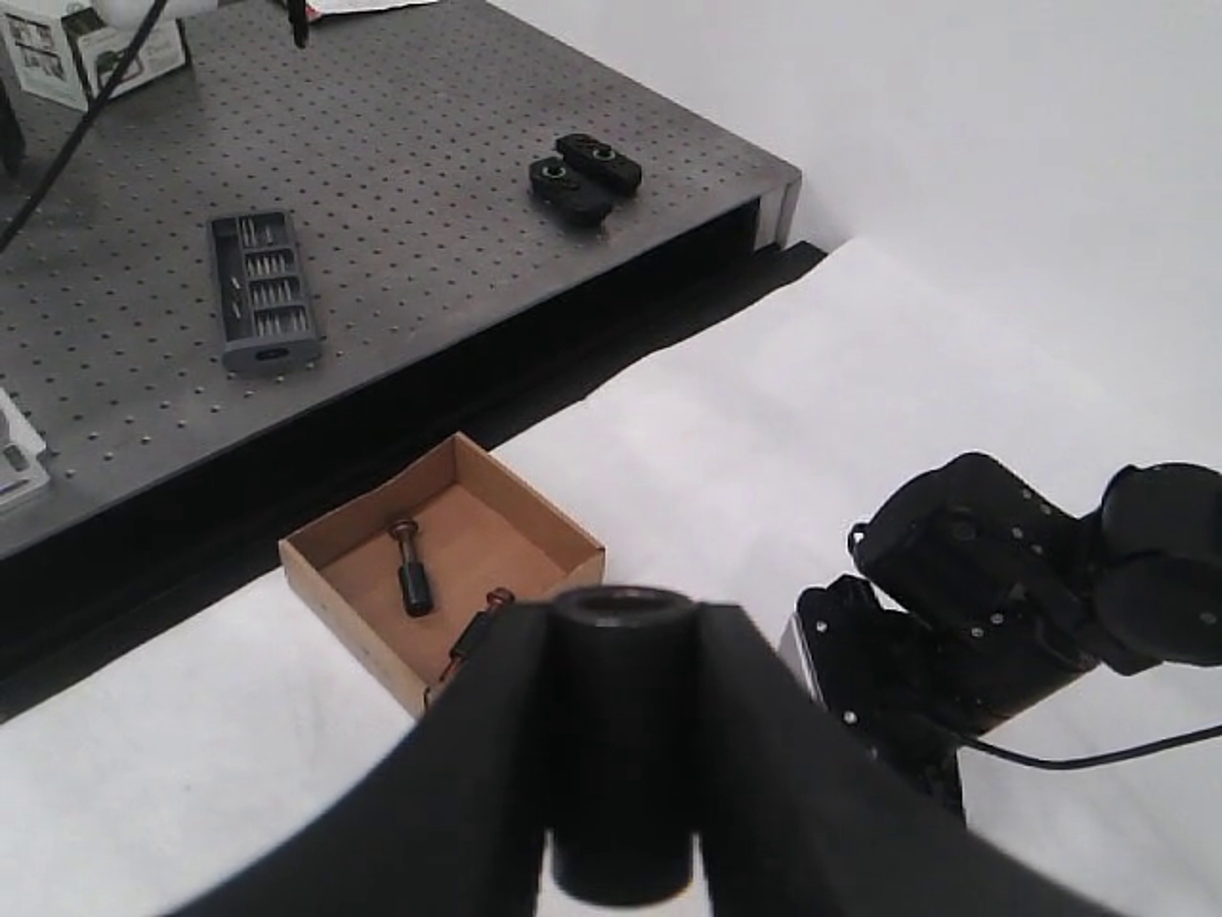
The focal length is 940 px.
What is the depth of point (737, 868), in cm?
8.8
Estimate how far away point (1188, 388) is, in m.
0.79
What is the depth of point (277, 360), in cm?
69.5
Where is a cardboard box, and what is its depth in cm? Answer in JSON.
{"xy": [489, 533], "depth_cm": 67.2}
